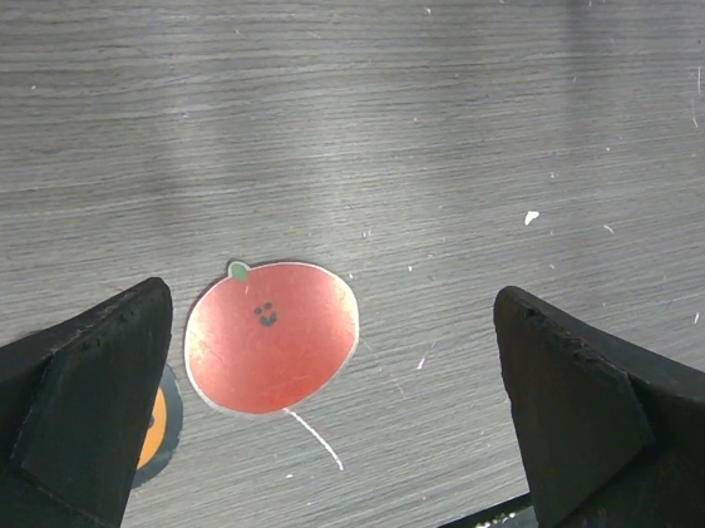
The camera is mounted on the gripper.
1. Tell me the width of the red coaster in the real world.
3.5 inches
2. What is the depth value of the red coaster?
10.6 inches
